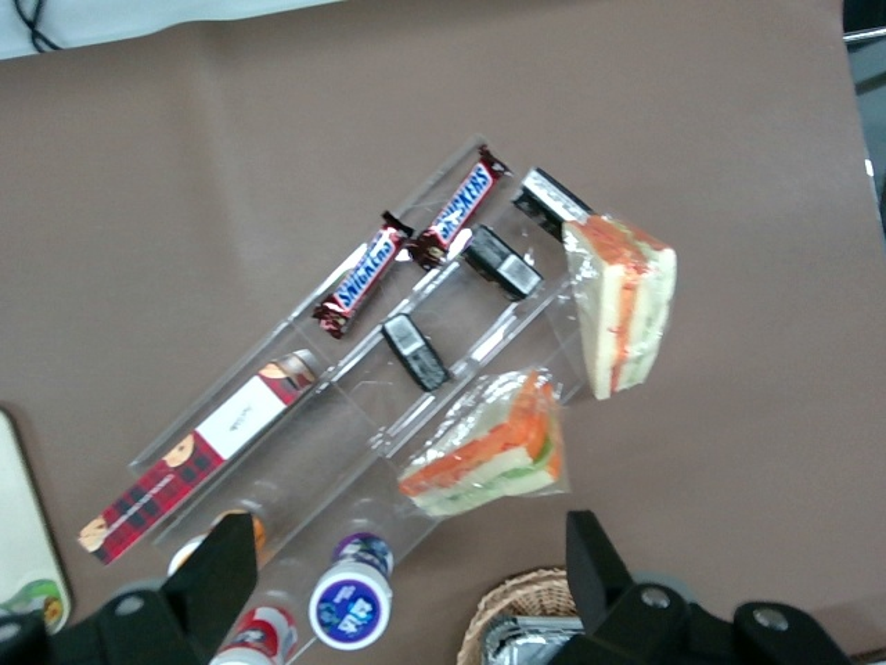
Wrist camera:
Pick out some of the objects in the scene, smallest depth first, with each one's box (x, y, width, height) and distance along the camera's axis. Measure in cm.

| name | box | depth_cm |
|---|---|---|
| wrapped sandwich | [562, 213, 115, 186] | 35.4 |
| wrapped sandwich | [399, 370, 164, 147] | 35.9 |
| white bottle purple cap | [309, 533, 84, 117] | 36.6 |
| chocolate bar | [382, 314, 68, 78] | 45.5 |
| chocolate bar | [464, 224, 79, 75] | 45.7 |
| chocolate bar | [512, 168, 82, 74] | 46.0 |
| chocolate bar | [313, 212, 101, 127] | 54.7 |
| chocolate bar | [408, 145, 103, 125] | 55.5 |
| wicker basket | [457, 568, 120, 97] | 57.3 |
| white plastic board | [0, 410, 71, 222] | 57.8 |
| clear plastic tray | [132, 136, 452, 512] | 58.8 |

